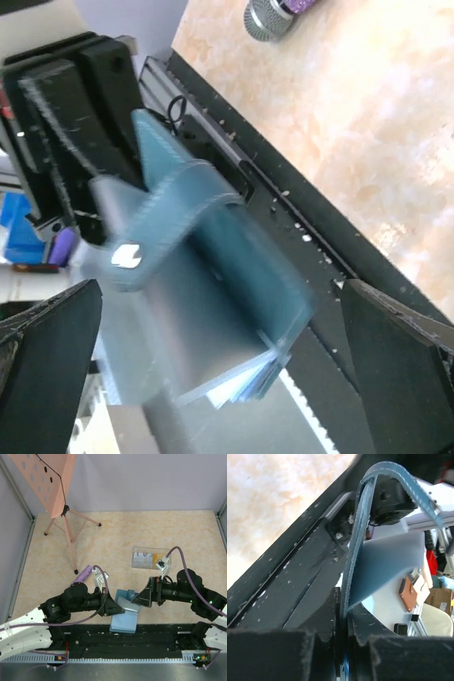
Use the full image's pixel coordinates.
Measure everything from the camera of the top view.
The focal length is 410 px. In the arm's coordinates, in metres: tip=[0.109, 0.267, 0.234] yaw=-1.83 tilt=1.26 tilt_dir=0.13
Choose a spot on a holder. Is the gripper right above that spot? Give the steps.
Holder: pixel (209, 274)
Spot straight below the gripper: (221, 286)
Gap right in the picture ≈ -0.017 m
Gap up in the picture ≈ 0.006 m
Picture right, in the arm's axes = (cos(yaw), sin(yaw)) = (cos(-1.83), sin(-1.83)) = (-0.256, -0.967)
Picture up, in the arm's axes = (-sin(yaw), cos(yaw)) = (0.967, -0.256)
Move = gap right * picture right + gap up * picture up = -0.017 * (-0.256, -0.967) + 0.006 * (0.967, -0.256) = (0.010, 0.015) m
New position = tip + move = (0.109, 0.267) + (0.010, 0.015) = (0.119, 0.282) m
Length of the move = sqrt(0.010^2 + 0.015^2) = 0.018 m
Lined up (within 0.02 m)? 0.018 < 0.02, so yes
